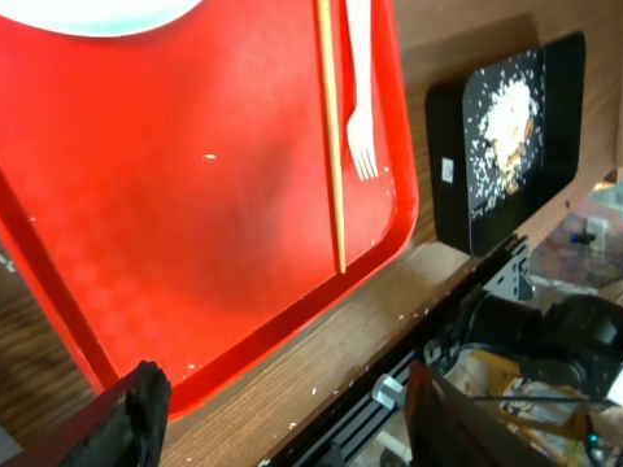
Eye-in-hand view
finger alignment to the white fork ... 5.8 cm right, 0.4 cm up
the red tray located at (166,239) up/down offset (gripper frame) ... 4.5 cm down
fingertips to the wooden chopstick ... 27.4 cm
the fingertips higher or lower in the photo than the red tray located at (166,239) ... lower
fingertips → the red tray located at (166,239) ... 18.3 cm
